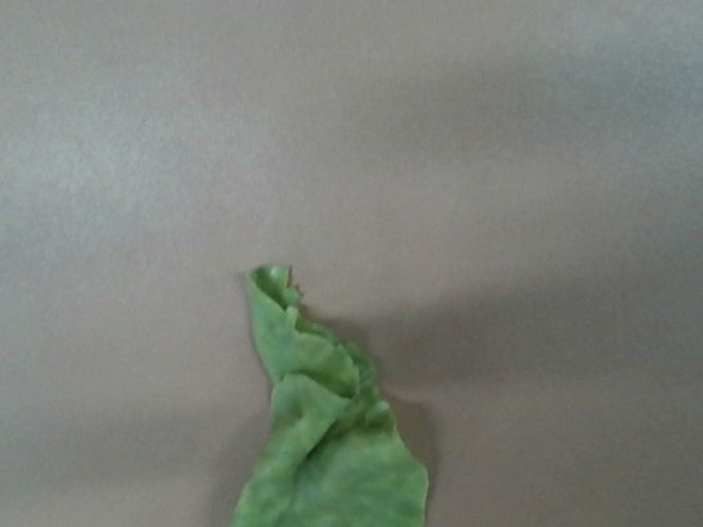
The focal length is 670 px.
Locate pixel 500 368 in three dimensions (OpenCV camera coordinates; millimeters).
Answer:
(61, 44, 274)

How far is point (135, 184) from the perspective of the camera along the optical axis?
26.1 cm

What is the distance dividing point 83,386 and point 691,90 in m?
0.266

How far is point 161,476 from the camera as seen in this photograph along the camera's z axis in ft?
0.930

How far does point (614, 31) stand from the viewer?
25.3 cm

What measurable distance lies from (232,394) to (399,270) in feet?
0.286

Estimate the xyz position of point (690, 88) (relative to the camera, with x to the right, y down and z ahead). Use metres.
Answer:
(0.124, -0.064, 0.257)

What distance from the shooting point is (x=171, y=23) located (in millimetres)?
251

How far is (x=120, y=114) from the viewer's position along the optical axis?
0.257m

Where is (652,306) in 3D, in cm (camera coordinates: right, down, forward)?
(12.0, 1.8, 27.0)

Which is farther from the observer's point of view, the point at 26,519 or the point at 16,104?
the point at 26,519

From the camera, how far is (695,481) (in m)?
0.284

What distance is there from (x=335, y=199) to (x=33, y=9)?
5.17 inches

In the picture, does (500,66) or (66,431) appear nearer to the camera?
(500,66)

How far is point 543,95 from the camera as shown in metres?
0.257

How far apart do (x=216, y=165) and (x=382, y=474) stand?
138mm

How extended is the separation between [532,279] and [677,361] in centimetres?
7.1

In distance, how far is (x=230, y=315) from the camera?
27.1 centimetres

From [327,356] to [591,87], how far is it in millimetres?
140

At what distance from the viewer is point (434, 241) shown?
10.45 inches
